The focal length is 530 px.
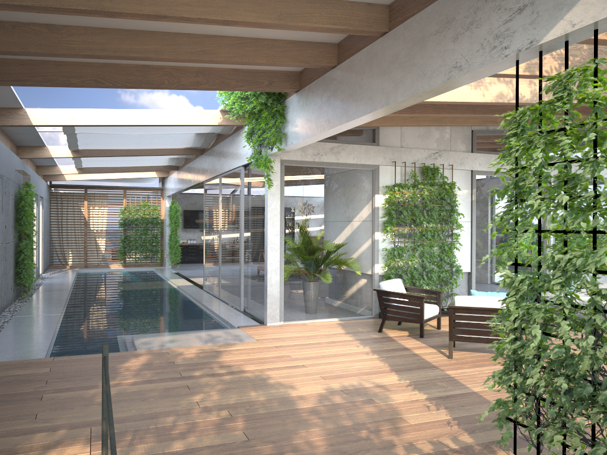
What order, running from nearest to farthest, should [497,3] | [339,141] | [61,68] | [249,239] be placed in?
[497,3] < [61,68] < [339,141] < [249,239]

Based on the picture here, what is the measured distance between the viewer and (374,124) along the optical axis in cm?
848

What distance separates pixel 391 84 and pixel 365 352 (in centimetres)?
337

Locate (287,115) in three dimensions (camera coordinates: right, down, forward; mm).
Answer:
(-233, -1596, 7509)

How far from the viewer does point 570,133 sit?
313cm

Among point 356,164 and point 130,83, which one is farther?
point 356,164

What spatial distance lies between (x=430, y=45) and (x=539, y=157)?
5.23 feet

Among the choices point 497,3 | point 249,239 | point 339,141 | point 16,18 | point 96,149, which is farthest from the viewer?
point 96,149

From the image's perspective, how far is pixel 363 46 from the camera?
5.43 meters

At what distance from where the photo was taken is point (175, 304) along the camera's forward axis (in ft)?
36.7

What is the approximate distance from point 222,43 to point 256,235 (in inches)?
168

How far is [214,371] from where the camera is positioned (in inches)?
224

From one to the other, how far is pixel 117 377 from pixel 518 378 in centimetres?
394

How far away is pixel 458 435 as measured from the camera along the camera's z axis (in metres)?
3.98

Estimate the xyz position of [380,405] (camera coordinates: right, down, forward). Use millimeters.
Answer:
(681, 1568, 4628)

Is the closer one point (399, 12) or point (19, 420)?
point (19, 420)

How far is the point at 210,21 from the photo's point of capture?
439 cm

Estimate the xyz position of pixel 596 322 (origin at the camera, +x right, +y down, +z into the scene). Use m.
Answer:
(1.66, 0.54, 2.98)

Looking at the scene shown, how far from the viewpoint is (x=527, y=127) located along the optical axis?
3484 millimetres

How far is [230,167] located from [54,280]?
306 inches

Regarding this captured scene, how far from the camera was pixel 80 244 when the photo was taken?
20299mm

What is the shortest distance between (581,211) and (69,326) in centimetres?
798

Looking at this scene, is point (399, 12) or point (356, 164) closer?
point (399, 12)
